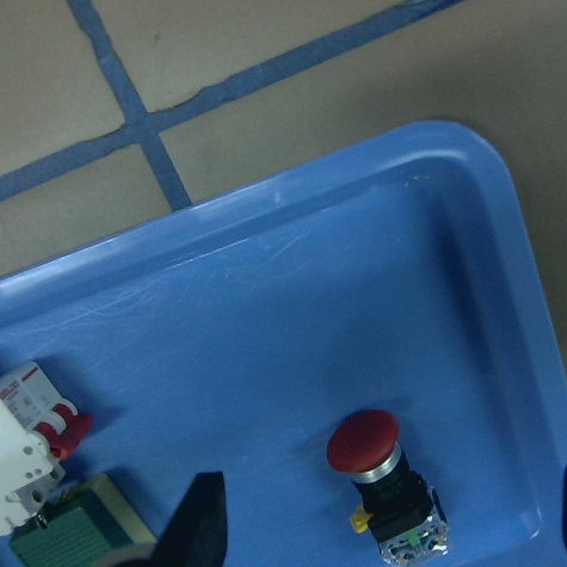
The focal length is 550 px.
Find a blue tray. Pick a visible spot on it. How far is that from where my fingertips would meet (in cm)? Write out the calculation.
Where the fingertips would meet: at (390, 481), depth ≈ 16.0 cm
Blue tray: at (361, 279), depth ≈ 27.2 cm
Ahead = object depth − fingertip depth = 27.2 − 16.0 = 11.2 cm
Right of the fingertips ≈ -0.6 cm
Down from the fingertips ≈ -5.9 cm
Straight-line distance = √(ahead² + right² + down²) = √(11.2² + (-0.6)² + (-5.9)²) = 12.7 cm
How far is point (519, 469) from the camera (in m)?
0.30
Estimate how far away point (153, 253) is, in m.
0.23
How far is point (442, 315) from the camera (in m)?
0.28
